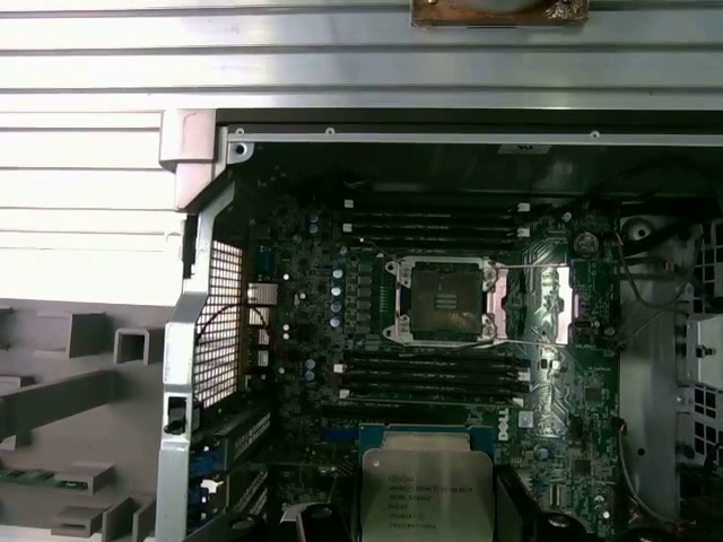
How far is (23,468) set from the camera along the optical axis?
40.7 centimetres

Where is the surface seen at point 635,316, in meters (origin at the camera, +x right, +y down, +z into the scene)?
(0.230, 0.034, 0.372)

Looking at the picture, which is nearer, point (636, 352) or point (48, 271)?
point (636, 352)

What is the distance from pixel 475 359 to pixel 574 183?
0.510 ft

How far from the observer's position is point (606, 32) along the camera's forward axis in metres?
0.40

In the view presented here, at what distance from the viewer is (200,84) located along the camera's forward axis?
0.42 meters

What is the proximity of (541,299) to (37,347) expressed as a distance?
1.498ft

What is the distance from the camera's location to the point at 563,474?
359 mm

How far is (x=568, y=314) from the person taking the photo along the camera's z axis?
320 millimetres

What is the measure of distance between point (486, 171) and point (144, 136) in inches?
12.82

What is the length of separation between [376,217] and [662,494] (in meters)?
0.33

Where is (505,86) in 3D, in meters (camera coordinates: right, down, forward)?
(0.130, -0.173, 0.403)

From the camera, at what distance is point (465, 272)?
1.221ft

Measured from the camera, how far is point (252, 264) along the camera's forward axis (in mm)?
370

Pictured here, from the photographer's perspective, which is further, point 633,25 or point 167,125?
point 633,25

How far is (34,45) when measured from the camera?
44.1cm

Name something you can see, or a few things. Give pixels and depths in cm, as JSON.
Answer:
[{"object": "cpu", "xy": [428, 491], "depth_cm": 13.5}]

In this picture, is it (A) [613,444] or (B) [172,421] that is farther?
(A) [613,444]
